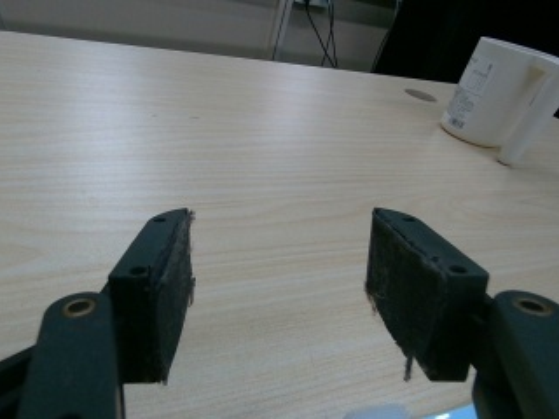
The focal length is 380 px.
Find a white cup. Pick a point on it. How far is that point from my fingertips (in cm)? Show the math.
Where the fingertips would meet: pixel (283, 234), depth ≈ 11.4 cm
White cup: pixel (517, 82), depth ≈ 36.1 cm
Ahead = object depth − fingertip depth = 36.1 − 11.4 = 24.7 cm
Right of the fingertips ≈ 24.6 cm
Down from the fingertips ≈ -13.0 cm
Distance = √(ahead² + right² + down²) = √(24.7² + 24.6² + (-13.0)²) = 37.2 cm
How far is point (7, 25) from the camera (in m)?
1.249
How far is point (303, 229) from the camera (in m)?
0.225
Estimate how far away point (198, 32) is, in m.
1.459
